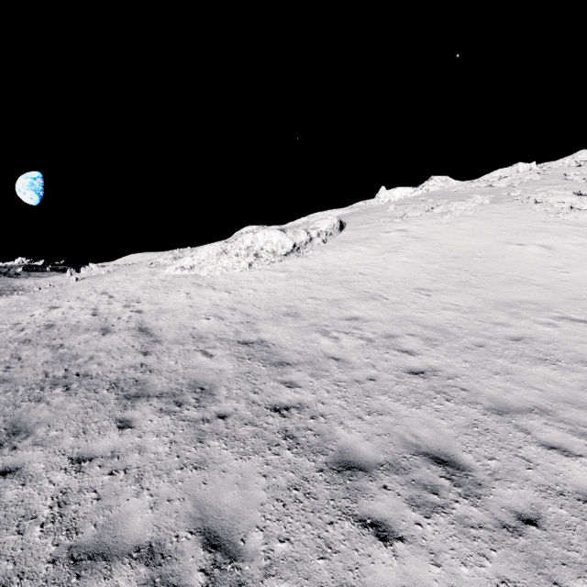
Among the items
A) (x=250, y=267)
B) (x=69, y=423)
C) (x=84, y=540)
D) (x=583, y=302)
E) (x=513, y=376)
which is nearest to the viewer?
(x=84, y=540)

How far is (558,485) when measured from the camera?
4988mm

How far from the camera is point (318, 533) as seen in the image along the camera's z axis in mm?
4348

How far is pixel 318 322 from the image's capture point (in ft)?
40.2

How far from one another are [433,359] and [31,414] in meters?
11.1

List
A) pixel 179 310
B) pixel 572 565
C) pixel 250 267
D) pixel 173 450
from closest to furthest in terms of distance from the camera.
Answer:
pixel 572 565
pixel 173 450
pixel 179 310
pixel 250 267

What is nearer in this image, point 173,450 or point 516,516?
point 516,516

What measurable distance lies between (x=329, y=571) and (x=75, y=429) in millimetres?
6246

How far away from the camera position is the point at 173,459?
5781mm

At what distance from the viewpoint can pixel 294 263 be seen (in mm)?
21266

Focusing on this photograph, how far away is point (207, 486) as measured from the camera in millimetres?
5172

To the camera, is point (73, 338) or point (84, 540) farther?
point (73, 338)

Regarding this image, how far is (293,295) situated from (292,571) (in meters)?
12.3

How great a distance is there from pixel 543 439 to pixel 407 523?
12.1 ft

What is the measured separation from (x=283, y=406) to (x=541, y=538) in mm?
4930

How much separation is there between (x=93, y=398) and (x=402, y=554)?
26.5ft

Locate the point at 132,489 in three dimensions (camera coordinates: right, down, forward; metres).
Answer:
(-2.85, 3.46, 5.19)

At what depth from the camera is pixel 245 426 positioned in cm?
660

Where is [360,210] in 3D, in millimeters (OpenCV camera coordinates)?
(7903, -9731, 34406)

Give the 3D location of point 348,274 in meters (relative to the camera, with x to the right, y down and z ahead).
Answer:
(3.28, -1.13, 17.66)

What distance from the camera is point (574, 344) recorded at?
9.22 metres

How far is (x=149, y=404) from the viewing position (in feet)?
24.8

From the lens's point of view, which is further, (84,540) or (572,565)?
(84,540)
